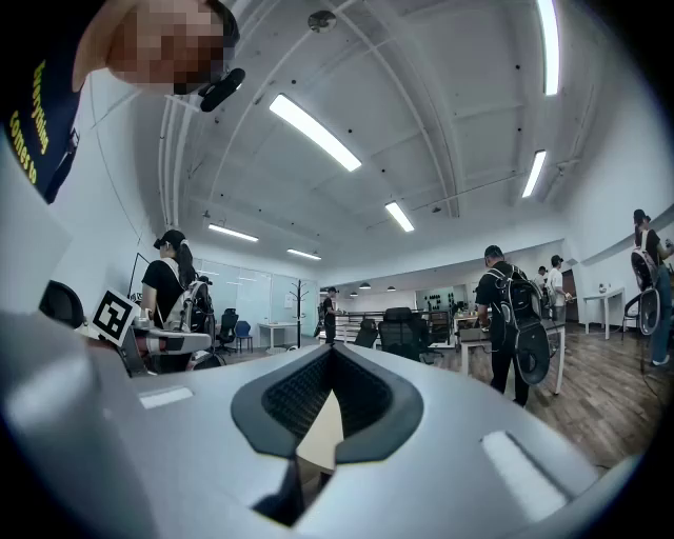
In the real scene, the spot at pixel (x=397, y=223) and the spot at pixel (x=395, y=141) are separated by 2.60 m, point to point.
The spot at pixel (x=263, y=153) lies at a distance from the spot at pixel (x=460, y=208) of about 4.60 m.
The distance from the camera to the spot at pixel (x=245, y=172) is 2.72 m.
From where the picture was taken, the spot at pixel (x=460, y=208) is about 3.30 m away.
